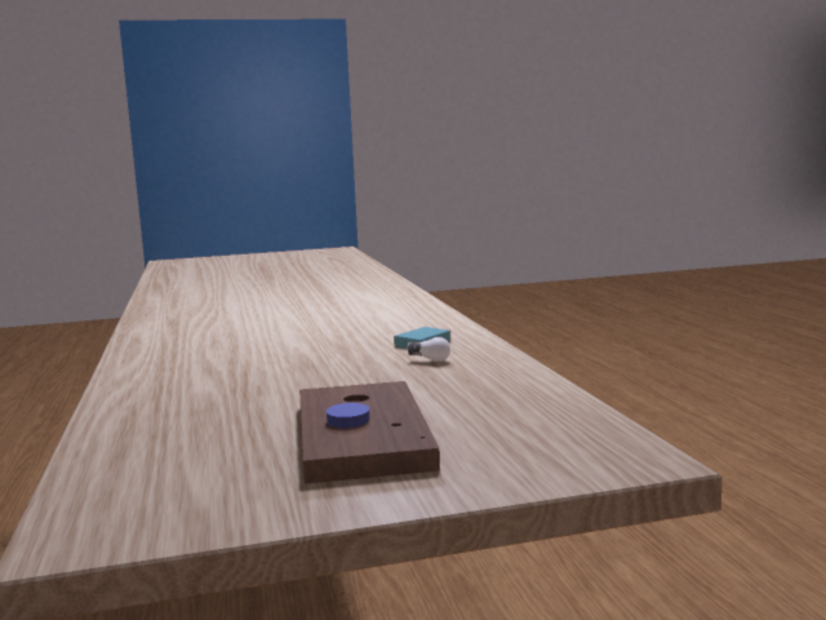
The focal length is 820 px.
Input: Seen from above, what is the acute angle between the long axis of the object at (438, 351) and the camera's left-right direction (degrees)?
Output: 17
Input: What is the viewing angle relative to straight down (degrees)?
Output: 79
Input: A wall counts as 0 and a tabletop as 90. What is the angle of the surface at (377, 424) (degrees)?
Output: 90
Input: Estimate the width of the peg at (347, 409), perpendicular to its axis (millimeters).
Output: 37
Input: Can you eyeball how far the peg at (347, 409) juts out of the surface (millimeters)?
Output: 10
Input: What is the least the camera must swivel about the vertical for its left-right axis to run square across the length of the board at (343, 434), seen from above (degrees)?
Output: 8
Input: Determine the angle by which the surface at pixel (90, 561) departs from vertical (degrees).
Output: 90
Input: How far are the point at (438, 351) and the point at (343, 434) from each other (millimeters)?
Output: 285
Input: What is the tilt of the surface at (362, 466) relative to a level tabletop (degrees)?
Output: 90
